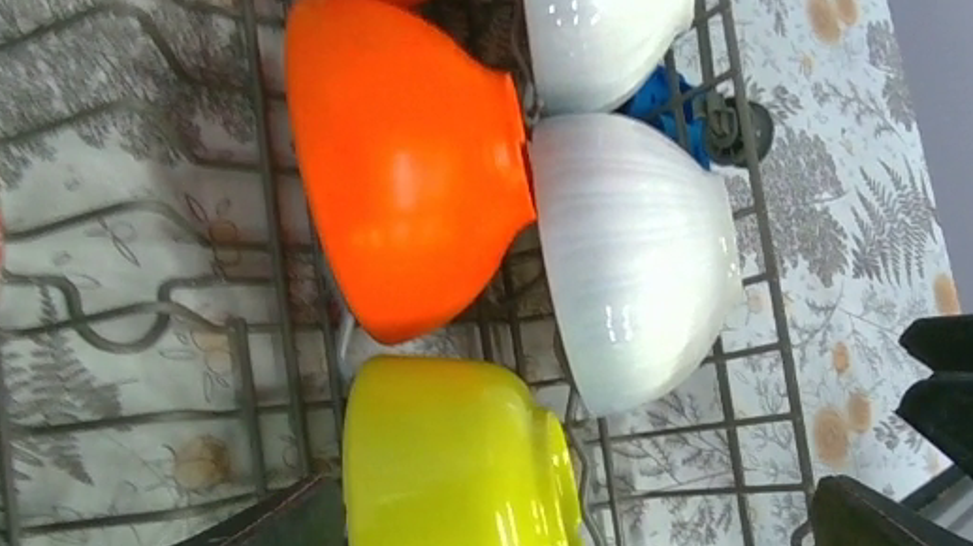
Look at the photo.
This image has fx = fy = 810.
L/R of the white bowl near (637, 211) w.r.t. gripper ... right
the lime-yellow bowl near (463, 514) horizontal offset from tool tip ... left: 3 centimetres
